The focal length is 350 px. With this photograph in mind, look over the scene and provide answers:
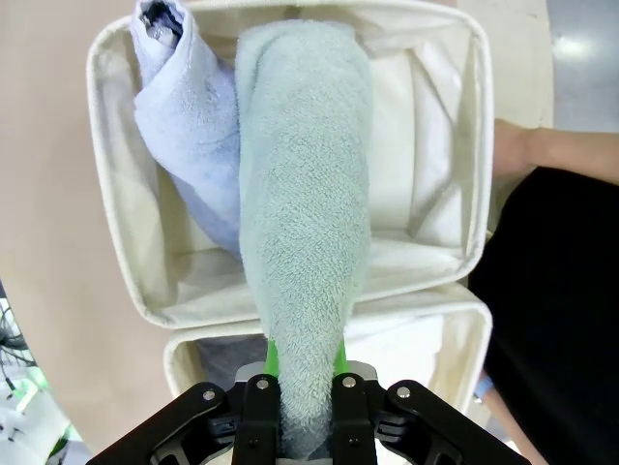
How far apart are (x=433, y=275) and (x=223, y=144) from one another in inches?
7.58

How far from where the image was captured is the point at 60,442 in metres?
0.59

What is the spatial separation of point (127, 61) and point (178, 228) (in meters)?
0.18

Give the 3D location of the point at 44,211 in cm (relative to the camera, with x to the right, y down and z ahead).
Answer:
(-30.2, -3.3, 31.9)

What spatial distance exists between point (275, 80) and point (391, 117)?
0.702ft

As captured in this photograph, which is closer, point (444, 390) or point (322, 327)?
point (322, 327)

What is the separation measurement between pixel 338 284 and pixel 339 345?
0.02 m

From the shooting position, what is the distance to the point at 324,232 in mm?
124

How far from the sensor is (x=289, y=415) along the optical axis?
0.322ft

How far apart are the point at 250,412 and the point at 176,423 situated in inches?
0.85

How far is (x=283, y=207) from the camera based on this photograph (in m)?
0.13

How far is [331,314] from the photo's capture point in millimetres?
116

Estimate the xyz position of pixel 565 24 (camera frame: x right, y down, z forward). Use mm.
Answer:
(1226, -1035, 1118)

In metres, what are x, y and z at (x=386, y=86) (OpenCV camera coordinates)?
(0.076, -0.152, 0.320)

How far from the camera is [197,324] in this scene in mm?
245

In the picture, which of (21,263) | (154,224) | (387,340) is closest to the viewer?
(154,224)

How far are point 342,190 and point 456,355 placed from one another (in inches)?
11.22

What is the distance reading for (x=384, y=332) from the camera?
0.879 ft

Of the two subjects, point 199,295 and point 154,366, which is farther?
point 154,366

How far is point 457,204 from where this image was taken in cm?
30.1

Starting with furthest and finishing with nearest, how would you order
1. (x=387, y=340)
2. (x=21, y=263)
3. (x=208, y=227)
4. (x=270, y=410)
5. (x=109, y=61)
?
1. (x=21, y=263)
2. (x=208, y=227)
3. (x=387, y=340)
4. (x=109, y=61)
5. (x=270, y=410)

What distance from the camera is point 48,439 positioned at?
49.3 cm

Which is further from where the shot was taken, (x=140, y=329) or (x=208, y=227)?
(x=140, y=329)
